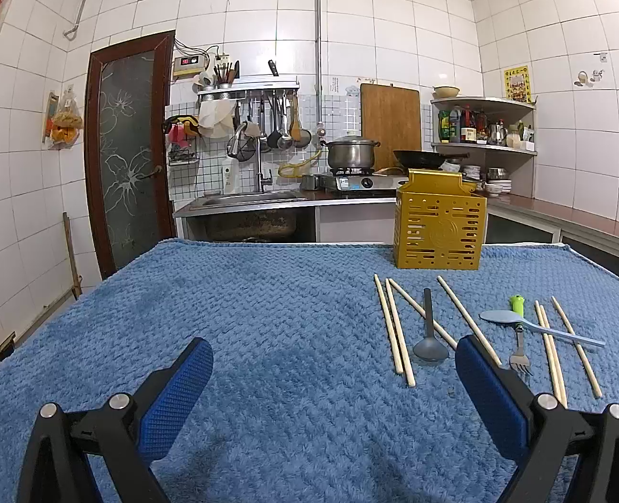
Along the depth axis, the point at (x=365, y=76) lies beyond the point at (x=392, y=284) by 123.2 centimetres.
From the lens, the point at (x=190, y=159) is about 147.5 centimetres away.
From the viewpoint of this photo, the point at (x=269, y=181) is 159.2 centimetres away.
